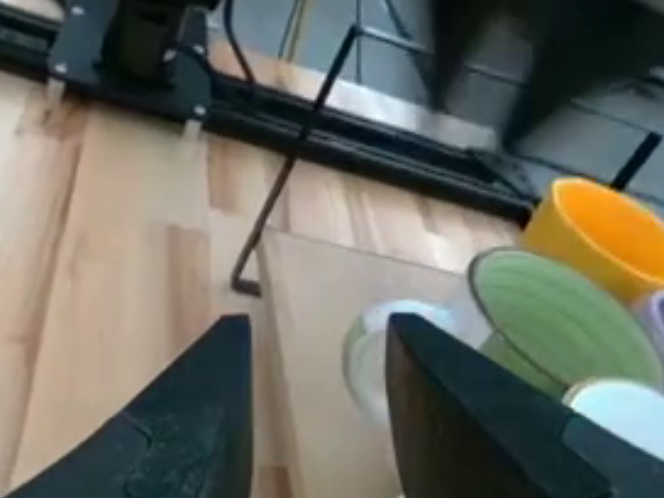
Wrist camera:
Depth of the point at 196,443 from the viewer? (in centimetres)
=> Roughly 6.9 cm from the viewpoint.
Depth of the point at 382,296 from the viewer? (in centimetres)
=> Roughly 47.1 cm from the viewpoint.
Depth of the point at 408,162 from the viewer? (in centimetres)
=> Roughly 69.4 cm from the viewpoint.
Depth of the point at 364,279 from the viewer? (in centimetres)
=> Roughly 47.9 cm from the viewpoint.
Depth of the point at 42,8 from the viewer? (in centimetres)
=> Roughly 65.2 cm from the viewpoint.
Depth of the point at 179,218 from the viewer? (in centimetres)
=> Roughly 52.1 cm from the viewpoint.
